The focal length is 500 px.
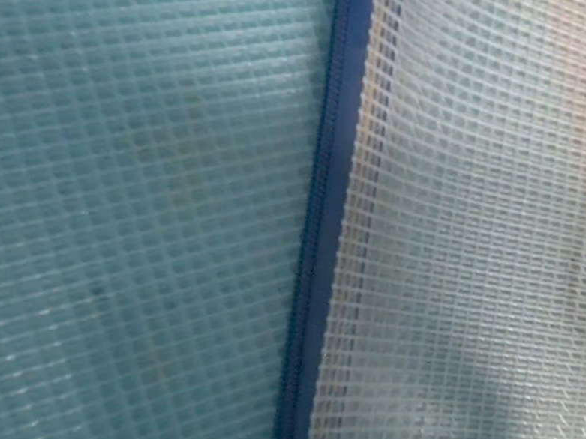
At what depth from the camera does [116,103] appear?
0.337 feet

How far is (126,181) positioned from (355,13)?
0.174ft

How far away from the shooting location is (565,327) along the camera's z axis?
0.347 feet

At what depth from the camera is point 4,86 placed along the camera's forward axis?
10.1 cm

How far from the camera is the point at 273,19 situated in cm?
10.6

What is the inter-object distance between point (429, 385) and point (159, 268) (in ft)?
0.187

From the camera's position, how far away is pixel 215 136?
0.341 ft

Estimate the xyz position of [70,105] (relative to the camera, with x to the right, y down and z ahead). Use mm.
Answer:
(-35, -17, 102)

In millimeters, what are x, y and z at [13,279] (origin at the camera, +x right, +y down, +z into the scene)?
(-44, 10, 99)

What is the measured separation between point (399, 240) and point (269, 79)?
1.52 inches

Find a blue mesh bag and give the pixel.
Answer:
(3,151)

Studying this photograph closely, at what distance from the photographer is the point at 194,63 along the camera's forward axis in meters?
0.104

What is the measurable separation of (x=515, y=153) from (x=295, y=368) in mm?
65

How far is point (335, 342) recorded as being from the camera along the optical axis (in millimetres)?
102

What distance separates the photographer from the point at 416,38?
108mm
